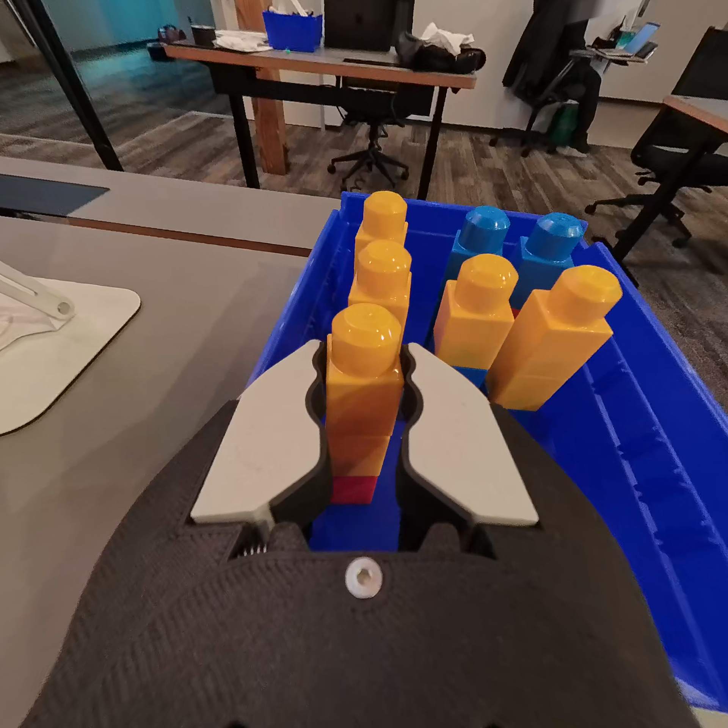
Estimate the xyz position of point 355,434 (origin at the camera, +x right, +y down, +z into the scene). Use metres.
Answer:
(-0.004, 0.033, 0.141)

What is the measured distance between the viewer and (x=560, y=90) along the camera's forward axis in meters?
2.920

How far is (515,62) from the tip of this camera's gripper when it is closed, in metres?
4.388

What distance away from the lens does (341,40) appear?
1.353 m

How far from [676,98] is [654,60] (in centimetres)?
281.0

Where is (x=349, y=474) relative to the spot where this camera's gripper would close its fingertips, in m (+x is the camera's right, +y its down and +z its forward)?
(-0.008, 0.068, 0.021)

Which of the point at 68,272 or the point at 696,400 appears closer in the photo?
the point at 696,400

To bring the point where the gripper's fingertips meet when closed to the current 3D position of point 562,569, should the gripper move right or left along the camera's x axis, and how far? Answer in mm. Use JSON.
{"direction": "right", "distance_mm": 36}

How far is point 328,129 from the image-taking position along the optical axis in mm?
3406

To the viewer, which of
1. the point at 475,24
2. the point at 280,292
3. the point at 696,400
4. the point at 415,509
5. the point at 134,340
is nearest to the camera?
the point at 415,509

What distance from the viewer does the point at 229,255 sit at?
0.376m

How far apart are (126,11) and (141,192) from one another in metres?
6.708

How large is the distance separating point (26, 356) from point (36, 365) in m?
0.016

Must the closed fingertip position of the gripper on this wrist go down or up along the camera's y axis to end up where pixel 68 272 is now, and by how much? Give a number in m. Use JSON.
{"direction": "up", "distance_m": 0.094}

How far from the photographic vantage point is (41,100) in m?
3.274

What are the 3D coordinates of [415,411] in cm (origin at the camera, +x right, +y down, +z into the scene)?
(1.7, 1.5, 9.8)

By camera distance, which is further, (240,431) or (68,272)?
(68,272)

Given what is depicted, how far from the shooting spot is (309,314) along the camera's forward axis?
201 mm

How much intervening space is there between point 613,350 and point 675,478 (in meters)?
0.083

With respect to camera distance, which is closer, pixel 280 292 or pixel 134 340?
pixel 134 340

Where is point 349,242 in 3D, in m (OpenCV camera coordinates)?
(-0.014, -0.113, 0.286)

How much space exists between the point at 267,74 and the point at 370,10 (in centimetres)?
93.3

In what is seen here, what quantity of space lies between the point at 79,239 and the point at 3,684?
1.407 ft

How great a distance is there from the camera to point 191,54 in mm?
1179

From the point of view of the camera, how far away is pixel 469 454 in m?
0.077

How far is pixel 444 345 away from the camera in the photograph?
16.9 centimetres

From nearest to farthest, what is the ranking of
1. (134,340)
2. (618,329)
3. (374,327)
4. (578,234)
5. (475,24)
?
1. (374,327)
2. (578,234)
3. (618,329)
4. (134,340)
5. (475,24)
